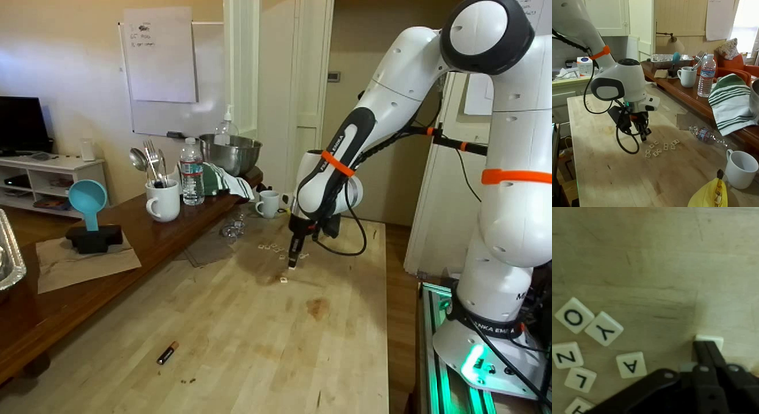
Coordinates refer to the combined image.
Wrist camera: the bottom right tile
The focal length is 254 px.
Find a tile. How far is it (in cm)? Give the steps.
Pixel: (631, 365)
Edge pixels: (617, 367), (645, 363)
Span in pixels = sqrt((645 - 617)^2 + (367 - 363)^2) = 28 px
True span ≈ 2.0 cm
Depth = focal length * true span / span in pixels = 254 * 2.0 / 28 = 18.1 cm
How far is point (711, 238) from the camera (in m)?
0.142
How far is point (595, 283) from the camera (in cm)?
15.4
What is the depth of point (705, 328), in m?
0.169
